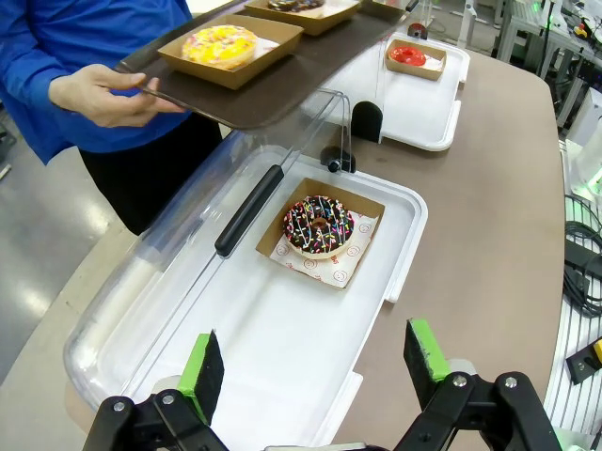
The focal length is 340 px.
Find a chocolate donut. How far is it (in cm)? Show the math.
Pixel: (318, 225)
Edge pixels: (289, 244), (346, 210)
Size in pixels = sqrt((346 - 289)**2 + (244 - 210)**2) = 66 px
True size ~ 8.9 cm
Distance from the camera = focal length * true size / size in pixels = 340 * 8.9 / 66 = 45.8 cm
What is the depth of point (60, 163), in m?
1.992
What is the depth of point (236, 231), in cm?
26.1
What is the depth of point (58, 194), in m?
1.822
